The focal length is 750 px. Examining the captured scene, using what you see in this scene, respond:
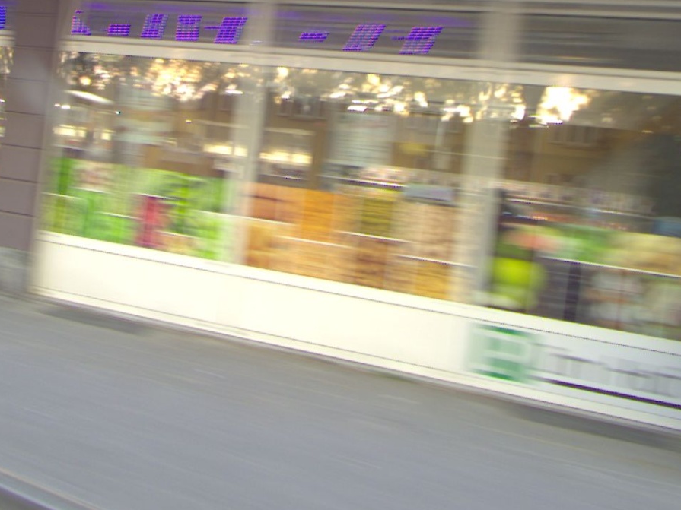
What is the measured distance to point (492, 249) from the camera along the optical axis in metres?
6.09

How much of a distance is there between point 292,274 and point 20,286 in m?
2.66

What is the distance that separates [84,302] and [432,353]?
319cm

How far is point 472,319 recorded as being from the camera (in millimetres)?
6163

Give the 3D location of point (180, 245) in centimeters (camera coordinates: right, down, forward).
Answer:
(-144, -8, 663)

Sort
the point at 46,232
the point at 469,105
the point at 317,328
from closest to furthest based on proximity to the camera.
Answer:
1. the point at 317,328
2. the point at 46,232
3. the point at 469,105

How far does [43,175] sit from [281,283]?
252 centimetres

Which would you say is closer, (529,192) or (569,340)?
(569,340)

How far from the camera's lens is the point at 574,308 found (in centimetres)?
598

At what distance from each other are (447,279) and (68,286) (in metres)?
3.48

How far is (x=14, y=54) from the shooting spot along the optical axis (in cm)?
677

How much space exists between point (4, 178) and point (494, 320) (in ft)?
15.1

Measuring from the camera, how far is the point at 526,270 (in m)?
6.08

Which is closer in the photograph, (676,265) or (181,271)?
(676,265)

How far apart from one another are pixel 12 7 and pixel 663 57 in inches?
271

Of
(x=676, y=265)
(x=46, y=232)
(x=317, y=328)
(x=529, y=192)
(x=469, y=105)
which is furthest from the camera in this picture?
(x=529, y=192)

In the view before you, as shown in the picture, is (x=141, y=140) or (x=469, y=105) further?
(x=469, y=105)

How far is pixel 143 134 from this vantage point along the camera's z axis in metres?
6.71

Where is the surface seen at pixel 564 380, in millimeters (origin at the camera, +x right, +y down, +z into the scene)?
(1639, 889, 6058)

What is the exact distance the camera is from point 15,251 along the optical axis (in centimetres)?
688

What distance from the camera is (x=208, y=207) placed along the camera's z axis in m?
6.57

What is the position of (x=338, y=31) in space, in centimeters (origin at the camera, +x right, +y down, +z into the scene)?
(-2, -208, 723)

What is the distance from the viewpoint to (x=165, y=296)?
6.70m
